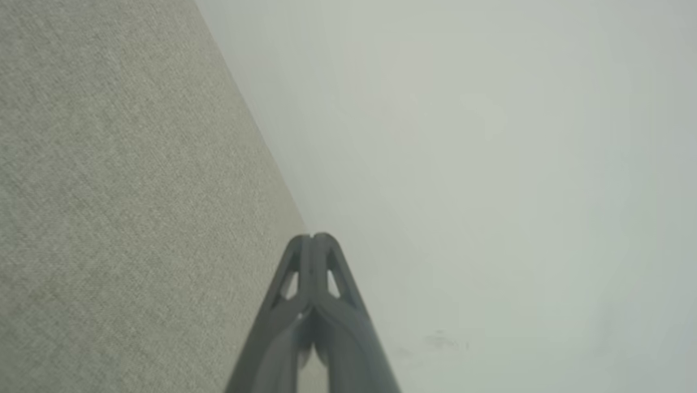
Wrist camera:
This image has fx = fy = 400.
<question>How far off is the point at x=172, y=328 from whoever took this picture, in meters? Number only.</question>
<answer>0.204</answer>
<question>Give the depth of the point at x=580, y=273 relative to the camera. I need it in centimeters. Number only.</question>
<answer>77.2</answer>
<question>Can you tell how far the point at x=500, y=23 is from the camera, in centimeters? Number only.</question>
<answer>55.1</answer>
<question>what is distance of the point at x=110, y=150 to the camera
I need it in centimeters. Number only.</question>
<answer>19.5</answer>
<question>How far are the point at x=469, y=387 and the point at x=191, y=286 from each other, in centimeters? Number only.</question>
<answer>97.0</answer>
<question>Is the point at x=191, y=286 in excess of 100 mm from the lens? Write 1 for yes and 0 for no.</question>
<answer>1</answer>
